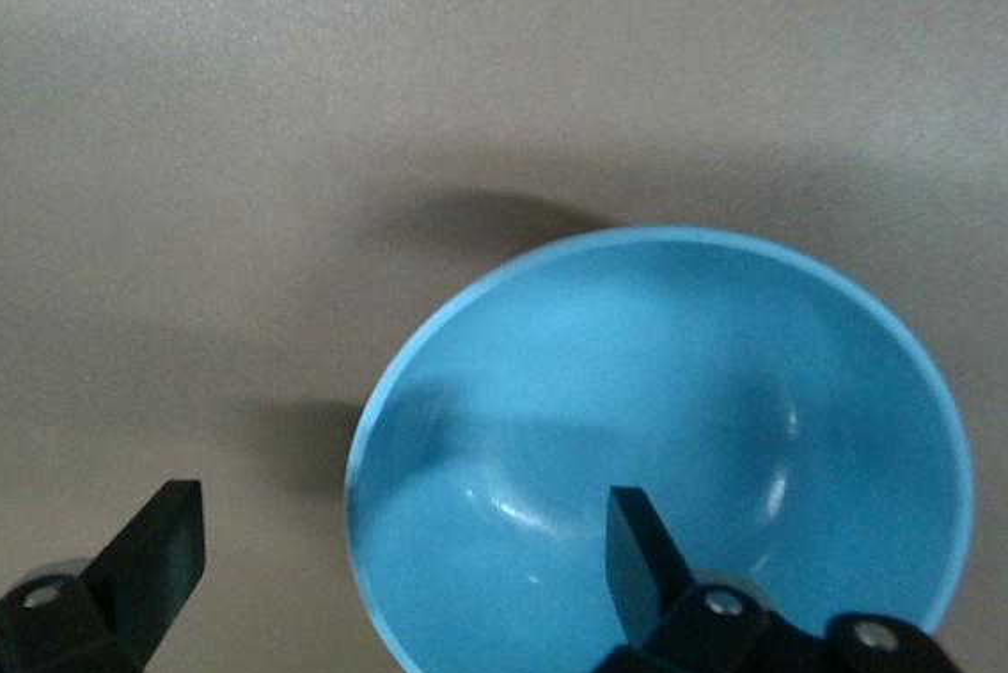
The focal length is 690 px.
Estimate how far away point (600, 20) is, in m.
0.18
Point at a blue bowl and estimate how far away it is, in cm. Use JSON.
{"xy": [698, 366], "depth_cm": 19.2}
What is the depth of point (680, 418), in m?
0.20
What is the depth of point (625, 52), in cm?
18.0
